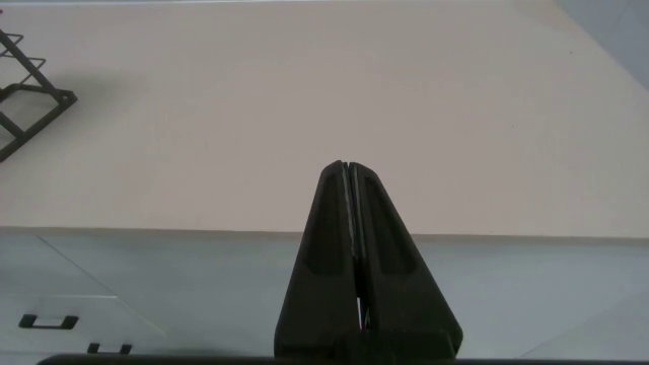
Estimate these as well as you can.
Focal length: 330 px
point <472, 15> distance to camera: 27.0 in.
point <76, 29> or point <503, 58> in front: Point <503, 58>.
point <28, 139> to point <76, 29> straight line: 13.1 in.
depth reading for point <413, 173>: 15.9 in.
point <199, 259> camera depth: 16.6 in.
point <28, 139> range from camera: 17.9 in.
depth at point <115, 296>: 21.6 in.
